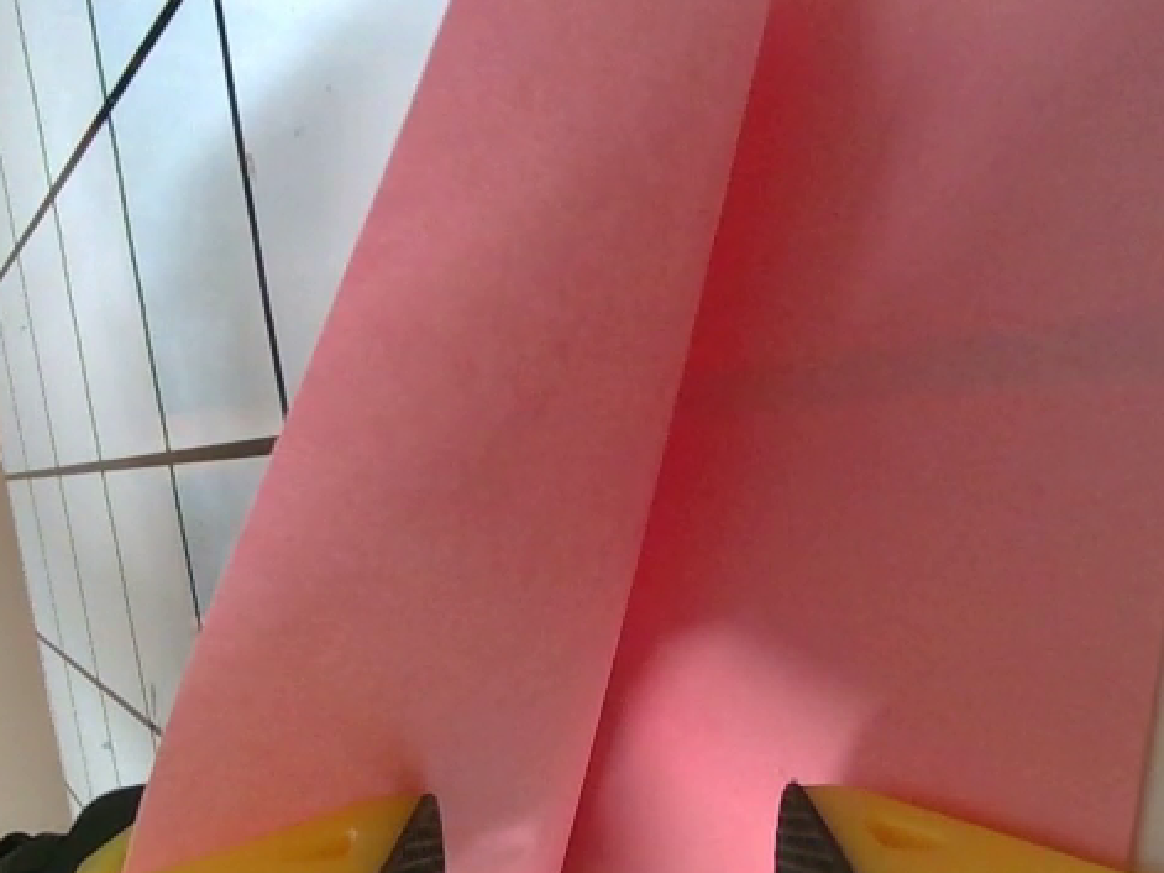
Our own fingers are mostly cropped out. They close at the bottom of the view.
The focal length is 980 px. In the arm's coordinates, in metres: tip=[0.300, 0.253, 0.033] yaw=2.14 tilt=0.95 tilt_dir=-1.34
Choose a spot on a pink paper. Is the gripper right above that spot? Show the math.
Pink paper: pixel (411, 631)
Spot straight below the gripper: (767, 774)
Error right in the image ~ -0.009 m
Error up in the image ~ 0.023 m
Image right, in the arm's axes = (cos(yaw), sin(yaw)) = (cos(2.14), sin(2.14)) = (-0.539, 0.842)
Image up, in the arm's axes = (-sin(yaw), cos(yaw)) = (-0.842, -0.539)
Move = error right * image right + error up * image up = -0.009 * (-0.539, 0.842) + 0.023 * (-0.842, -0.539) = (-0.015, -0.020) m
New position = tip + move = (0.300, 0.253) + (-0.015, -0.020) = (0.285, 0.233) m
Length of the move = sqrt((-0.015)**2 + (-0.020)**2) = 0.025 m
Lined up (within 0.02 m)? 0.025 >= 0.02, so no
